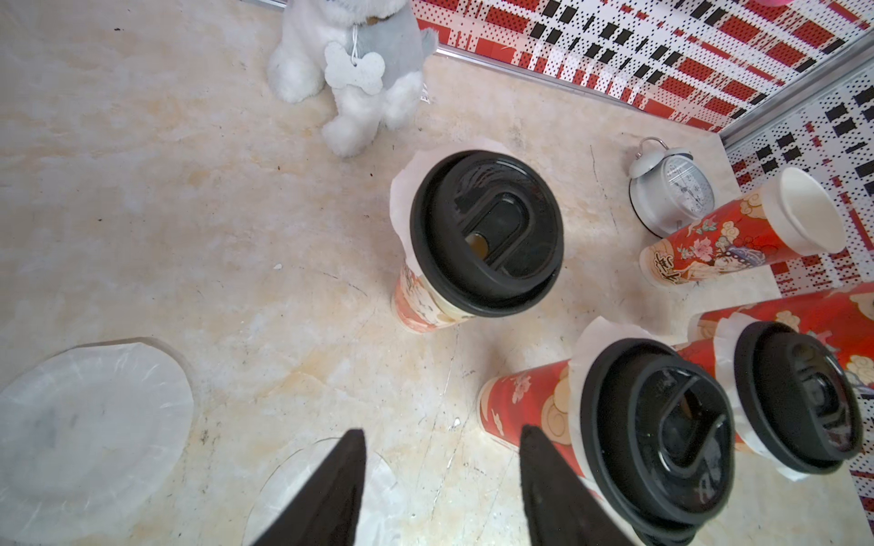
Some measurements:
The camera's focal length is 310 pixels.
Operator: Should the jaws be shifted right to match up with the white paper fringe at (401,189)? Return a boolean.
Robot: False
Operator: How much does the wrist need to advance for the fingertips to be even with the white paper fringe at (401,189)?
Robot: Approx. 105 millimetres.
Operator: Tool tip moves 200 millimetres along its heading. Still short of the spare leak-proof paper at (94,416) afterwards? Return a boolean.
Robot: False
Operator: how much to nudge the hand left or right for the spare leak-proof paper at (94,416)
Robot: 251 millimetres left or so.
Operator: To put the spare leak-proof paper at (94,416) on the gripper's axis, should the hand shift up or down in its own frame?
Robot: Move the gripper down.
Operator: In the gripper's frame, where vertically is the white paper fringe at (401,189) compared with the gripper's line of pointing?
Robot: I'd say 49 millimetres up.
